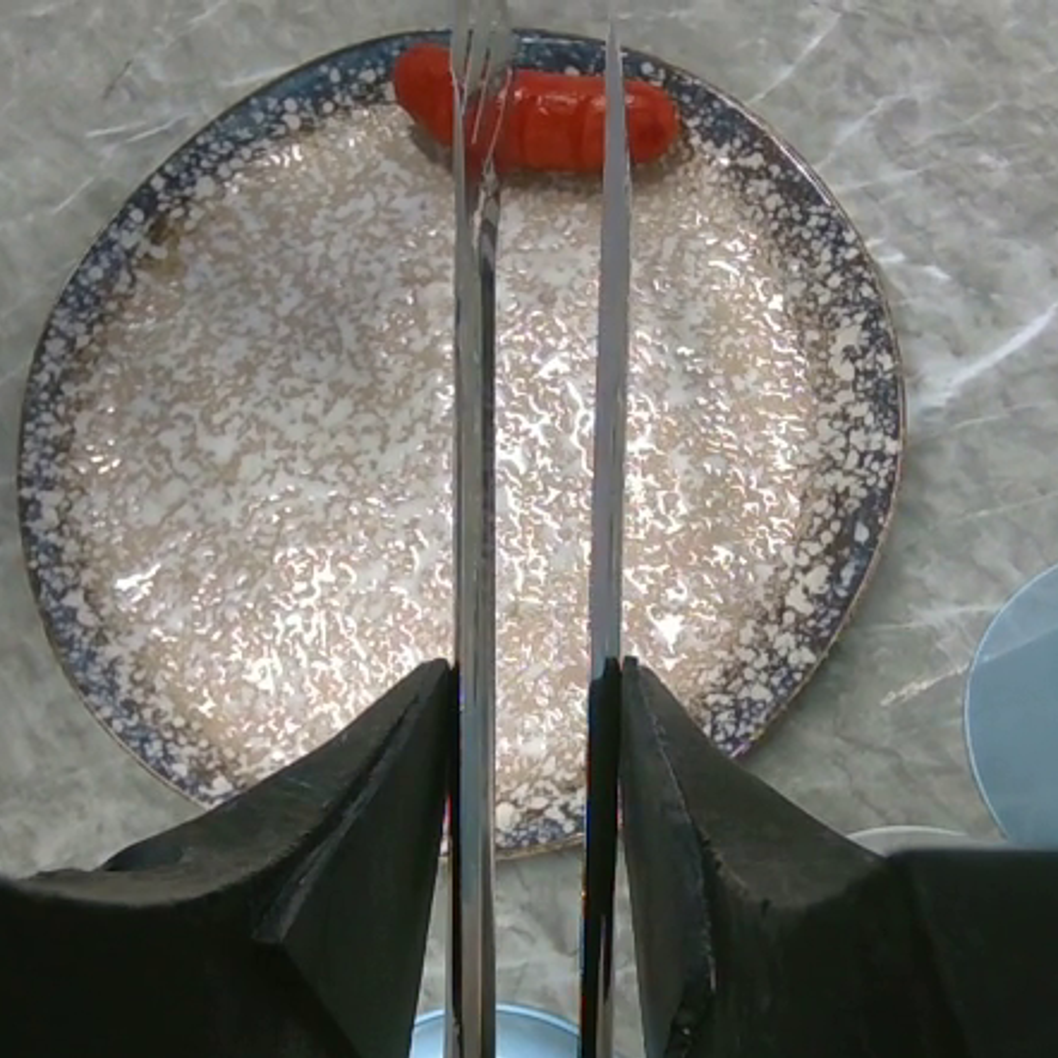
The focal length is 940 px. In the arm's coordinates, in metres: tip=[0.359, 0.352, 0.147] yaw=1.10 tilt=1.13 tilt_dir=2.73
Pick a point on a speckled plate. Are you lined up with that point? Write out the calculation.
Speckled plate: pixel (238, 420)
Where the gripper would land, going straight down: (611, 744)
Error right in the image ≈ -0.120 m
Error up in the image ≈ 0.104 m
Image right, in the arm's axes = (cos(yaw), sin(yaw)) = (cos(1.10), sin(1.10)) = (0.454, 0.891)
Image up, in the arm's axes = (-sin(yaw), cos(yaw)) = (-0.891, 0.454)
Move = error right × image right + error up × image up = -0.120 × (0.454, 0.891) + 0.104 × (-0.891, 0.454) = (-0.147, -0.060) m
Target = tip + move = (0.359, 0.352) + (-0.147, -0.060) = (0.212, 0.292) m
Distance to move = √((-0.147)² + (-0.060)²) = 0.159 m
Lined up (within 0.02 m)? 0.159 ≥ 0.02, so no
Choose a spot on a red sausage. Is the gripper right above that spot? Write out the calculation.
Red sausage: pixel (551, 113)
Where the gripper would land, going straight down: (611, 744)
Error right in the image ≈ -0.013 m
Error up in the image ≈ 0.190 m
Image right, in the arm's axes = (cos(yaw), sin(yaw)) = (cos(1.10), sin(1.10)) = (0.454, 0.891)
Image up, in the arm's axes = (-sin(yaw), cos(yaw)) = (-0.891, 0.454)
Move = error right × image right + error up × image up = -0.013 × (0.454, 0.891) + 0.190 × (-0.891, 0.454) = (-0.175, 0.075) m
Target = tip + move = (0.359, 0.352) + (-0.175, 0.075) = (0.184, 0.427) m
Distance to move = √((-0.175)² + 0.075²) = 0.190 m
Lined up (within 0.02 m)? 0.190 ≥ 0.02, so no
